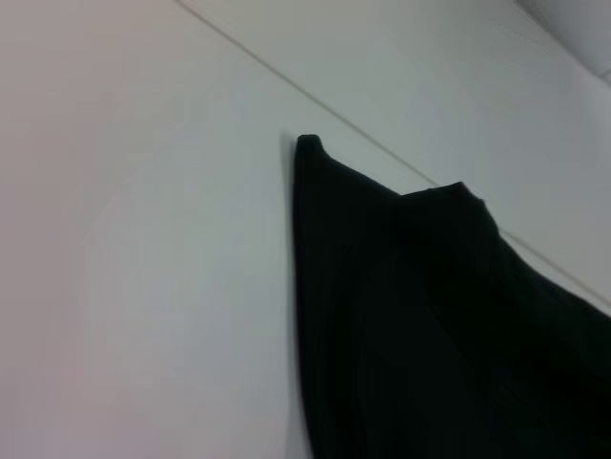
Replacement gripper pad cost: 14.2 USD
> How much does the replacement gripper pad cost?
The replacement gripper pad costs 14.2 USD.
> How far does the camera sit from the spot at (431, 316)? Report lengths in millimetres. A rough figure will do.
277 mm.
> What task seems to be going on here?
Possibly handling or folding a cloth
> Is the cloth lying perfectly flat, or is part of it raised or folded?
Part of the cloth is raised or folded near its upper edge.
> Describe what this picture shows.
A dark piece of fabric with a bunched-up edge lies on a plain pale surface crossed by a thin diagonal line.
